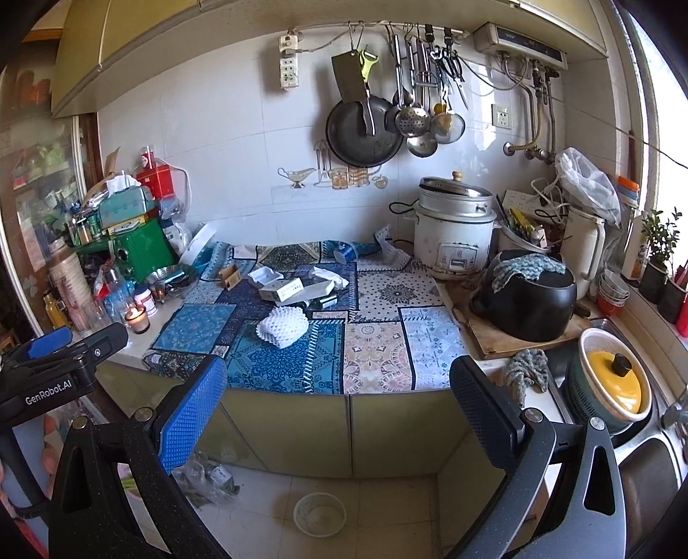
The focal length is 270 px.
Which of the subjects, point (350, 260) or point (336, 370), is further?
point (350, 260)

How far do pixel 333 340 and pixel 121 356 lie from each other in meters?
0.588

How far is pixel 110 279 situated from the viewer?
549 millimetres

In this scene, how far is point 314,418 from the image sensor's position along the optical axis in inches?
22.74

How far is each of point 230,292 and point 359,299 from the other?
38.8 cm

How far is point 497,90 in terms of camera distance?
1.956ft

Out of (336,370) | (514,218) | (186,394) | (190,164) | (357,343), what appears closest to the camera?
(186,394)

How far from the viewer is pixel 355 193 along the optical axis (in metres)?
0.846

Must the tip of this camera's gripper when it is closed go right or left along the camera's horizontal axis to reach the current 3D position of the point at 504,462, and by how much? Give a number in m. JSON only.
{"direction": "right", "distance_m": 0.052}

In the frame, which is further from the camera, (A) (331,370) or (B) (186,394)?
(A) (331,370)

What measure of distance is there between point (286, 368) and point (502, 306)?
465 millimetres

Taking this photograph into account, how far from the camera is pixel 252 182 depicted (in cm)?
84.3

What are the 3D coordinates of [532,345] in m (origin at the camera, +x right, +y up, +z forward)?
(0.416, -0.129, 0.437)

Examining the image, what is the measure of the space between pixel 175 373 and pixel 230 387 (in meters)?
0.140

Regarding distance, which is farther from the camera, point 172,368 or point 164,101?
point 164,101

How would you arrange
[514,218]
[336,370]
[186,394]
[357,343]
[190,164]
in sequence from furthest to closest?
[190,164] → [514,218] → [357,343] → [336,370] → [186,394]

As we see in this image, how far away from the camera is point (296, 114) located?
0.720 m

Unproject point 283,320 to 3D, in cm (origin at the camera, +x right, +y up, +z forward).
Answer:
(-10.8, -7.3, 53.5)

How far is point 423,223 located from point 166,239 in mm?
865

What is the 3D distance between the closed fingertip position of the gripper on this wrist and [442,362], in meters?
0.417

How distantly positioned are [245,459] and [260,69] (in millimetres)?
1396

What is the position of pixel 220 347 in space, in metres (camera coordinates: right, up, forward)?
(-0.261, -0.143, 0.550)

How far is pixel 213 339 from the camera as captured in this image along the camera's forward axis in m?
0.576

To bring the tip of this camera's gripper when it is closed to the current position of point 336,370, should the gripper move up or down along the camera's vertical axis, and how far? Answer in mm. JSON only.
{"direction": "down", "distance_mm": 126}

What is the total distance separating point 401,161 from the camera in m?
0.782

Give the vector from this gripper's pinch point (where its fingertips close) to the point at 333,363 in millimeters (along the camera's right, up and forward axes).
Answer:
(-7, -116, 372)

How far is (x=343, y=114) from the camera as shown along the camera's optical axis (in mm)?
648
